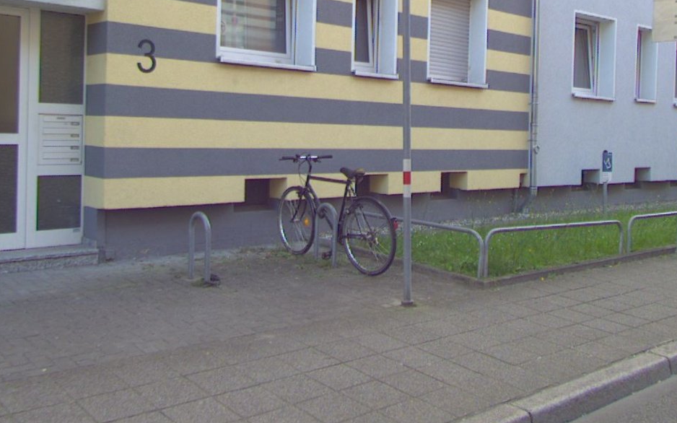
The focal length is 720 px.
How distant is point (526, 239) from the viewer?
7.92m

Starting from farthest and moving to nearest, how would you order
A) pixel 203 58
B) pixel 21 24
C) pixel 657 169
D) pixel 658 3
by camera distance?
pixel 657 169 → pixel 658 3 → pixel 203 58 → pixel 21 24

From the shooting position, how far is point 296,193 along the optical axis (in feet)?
25.6

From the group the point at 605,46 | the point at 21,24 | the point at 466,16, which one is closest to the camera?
the point at 21,24

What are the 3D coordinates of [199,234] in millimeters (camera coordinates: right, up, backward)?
(-1437, -219, -7436)

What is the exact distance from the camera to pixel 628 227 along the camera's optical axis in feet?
32.4

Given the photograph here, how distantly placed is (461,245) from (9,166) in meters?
4.47

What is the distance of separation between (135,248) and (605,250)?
5102 mm

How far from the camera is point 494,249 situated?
7.25 m

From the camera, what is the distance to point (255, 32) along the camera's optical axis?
7996mm

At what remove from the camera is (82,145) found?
6.78 m

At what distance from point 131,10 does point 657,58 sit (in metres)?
10.3

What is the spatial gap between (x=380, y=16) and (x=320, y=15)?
4.21 ft

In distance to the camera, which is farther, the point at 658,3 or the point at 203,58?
the point at 658,3

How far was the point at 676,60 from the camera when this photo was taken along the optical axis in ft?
43.9

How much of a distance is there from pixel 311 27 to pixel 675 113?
872 centimetres

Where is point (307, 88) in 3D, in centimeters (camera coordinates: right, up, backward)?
(-36, 133, -800)

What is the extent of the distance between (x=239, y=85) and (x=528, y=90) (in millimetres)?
5240

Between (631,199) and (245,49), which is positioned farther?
(631,199)

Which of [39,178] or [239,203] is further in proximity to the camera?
[239,203]

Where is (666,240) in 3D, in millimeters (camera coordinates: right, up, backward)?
(4020, -339, -8915)

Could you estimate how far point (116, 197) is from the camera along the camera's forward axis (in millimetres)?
6582

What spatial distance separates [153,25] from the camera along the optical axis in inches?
260
